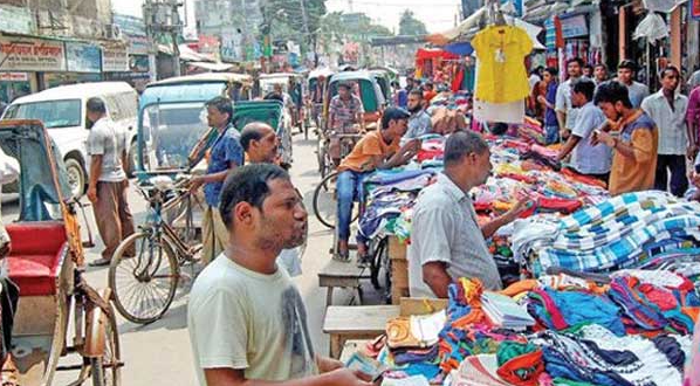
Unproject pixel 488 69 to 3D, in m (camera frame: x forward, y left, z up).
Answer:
(7.69, -1.43, 1.27)

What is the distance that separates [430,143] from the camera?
874 centimetres

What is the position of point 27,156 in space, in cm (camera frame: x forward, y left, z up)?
(509, 216, 25)

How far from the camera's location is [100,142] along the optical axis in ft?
27.9

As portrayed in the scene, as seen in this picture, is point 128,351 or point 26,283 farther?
point 128,351

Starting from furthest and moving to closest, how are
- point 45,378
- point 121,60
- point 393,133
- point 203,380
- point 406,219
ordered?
1. point 121,60
2. point 393,133
3. point 406,219
4. point 45,378
5. point 203,380

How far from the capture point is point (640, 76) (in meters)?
13.9

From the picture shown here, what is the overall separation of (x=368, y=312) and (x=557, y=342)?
1706mm

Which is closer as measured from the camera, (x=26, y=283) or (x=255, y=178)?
(x=255, y=178)

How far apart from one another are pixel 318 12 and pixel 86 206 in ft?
222

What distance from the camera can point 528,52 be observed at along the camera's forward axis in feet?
25.2

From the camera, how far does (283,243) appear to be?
7.79ft

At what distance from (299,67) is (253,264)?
6418cm

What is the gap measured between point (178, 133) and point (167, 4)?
91.1ft

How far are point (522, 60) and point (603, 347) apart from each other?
505 cm

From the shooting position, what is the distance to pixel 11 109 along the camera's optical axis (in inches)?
569

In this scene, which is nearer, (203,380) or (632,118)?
(203,380)

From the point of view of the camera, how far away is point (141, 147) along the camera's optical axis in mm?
11261

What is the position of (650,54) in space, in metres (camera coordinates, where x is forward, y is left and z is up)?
(12.99, -5.25, 2.43)

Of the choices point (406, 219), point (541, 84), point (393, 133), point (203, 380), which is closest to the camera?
point (203, 380)

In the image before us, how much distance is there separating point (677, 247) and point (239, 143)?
3807 mm

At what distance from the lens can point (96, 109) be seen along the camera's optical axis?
862 centimetres

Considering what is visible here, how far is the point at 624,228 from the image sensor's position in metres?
4.56
